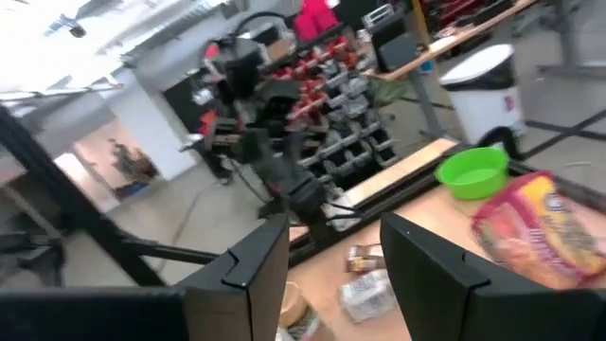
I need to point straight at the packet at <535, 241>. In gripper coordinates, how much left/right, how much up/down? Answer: Right: 9.6 in / down: 5.2 in.
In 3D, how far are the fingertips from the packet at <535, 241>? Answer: 13.2 in.
